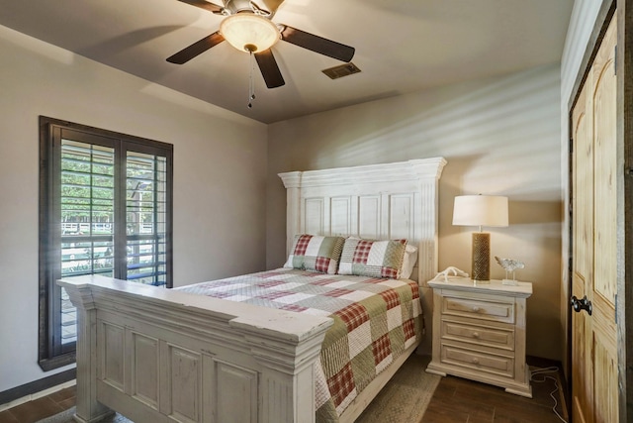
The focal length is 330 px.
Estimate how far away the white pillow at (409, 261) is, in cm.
310.4
